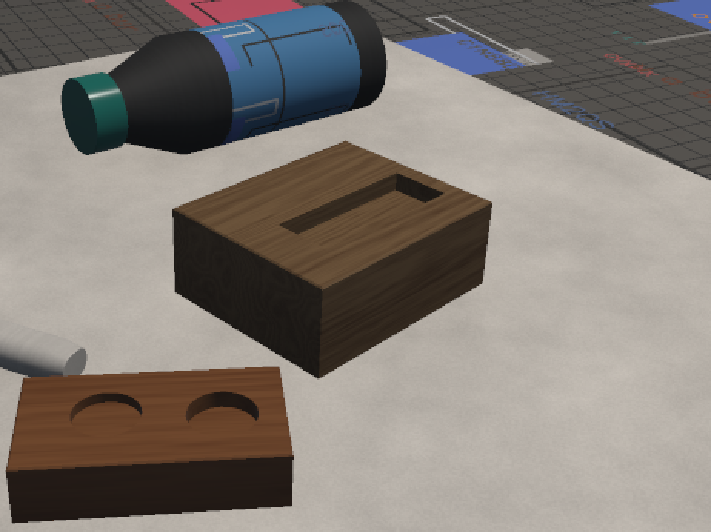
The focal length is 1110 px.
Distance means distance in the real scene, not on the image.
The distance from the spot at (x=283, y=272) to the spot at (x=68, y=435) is 0.079 m.
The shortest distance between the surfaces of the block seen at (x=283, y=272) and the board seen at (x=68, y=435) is 0.020 m.
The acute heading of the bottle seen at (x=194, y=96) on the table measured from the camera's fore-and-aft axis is 49 deg.
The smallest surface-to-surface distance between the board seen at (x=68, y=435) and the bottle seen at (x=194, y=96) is 0.144 m.
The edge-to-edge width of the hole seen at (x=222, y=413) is 0.018 m.
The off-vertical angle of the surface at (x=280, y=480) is 0 deg.
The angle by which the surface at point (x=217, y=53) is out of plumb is 55 deg.
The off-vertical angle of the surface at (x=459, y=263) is 0 deg.
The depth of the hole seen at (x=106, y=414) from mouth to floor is 0.003 m.
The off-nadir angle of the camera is 60 deg.
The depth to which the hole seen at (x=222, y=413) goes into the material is 0.005 m.
